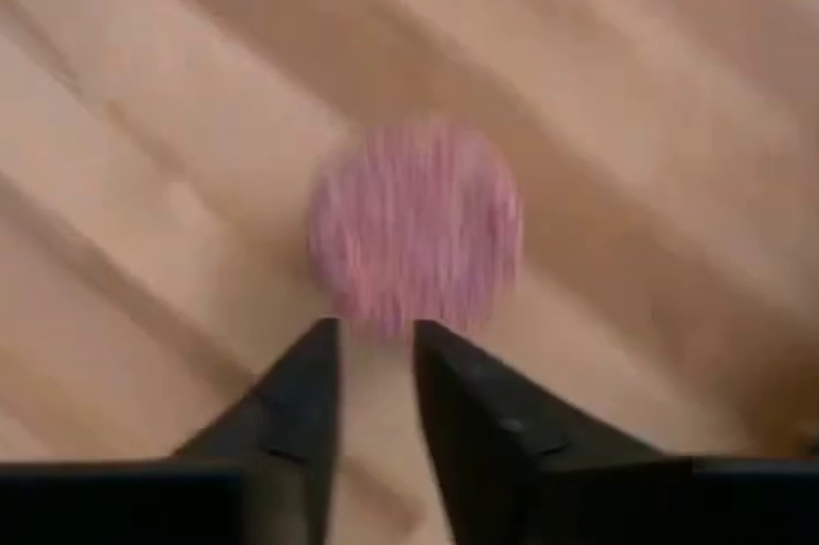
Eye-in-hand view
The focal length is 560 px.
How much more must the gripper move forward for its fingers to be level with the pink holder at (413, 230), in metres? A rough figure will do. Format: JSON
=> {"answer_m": 0.05}
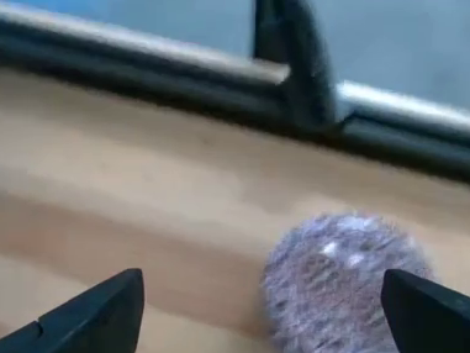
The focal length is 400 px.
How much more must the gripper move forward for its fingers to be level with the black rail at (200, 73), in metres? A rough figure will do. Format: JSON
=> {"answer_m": 0.12}
